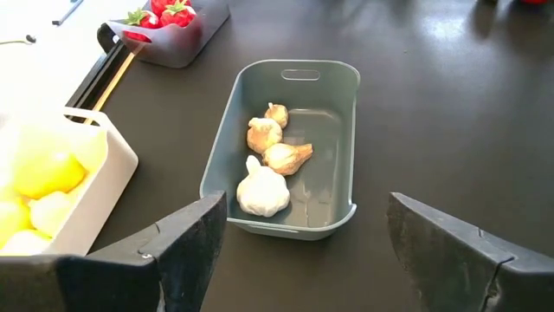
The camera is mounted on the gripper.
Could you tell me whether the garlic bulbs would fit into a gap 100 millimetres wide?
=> Yep.
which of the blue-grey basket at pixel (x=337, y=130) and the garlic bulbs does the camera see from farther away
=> The blue-grey basket.
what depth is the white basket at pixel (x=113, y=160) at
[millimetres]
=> About 339 millimetres.
